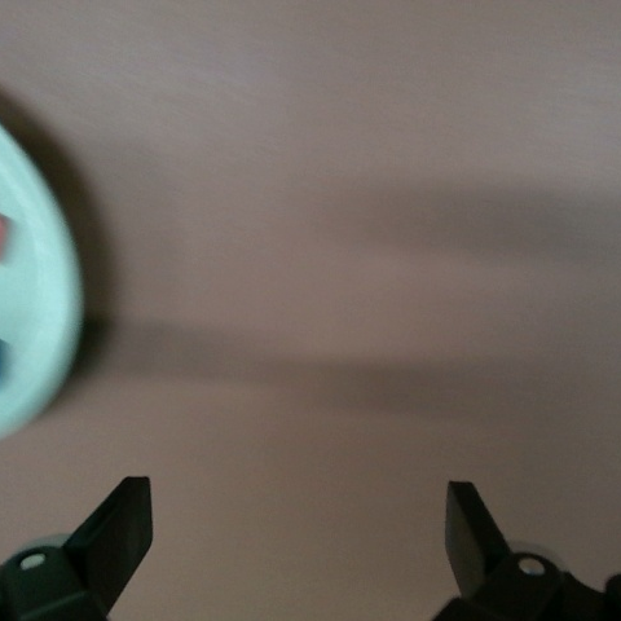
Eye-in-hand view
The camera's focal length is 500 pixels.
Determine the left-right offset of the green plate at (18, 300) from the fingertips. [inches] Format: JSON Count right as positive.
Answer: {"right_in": -5.8}
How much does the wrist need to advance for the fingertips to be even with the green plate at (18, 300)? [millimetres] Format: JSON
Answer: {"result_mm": 94}
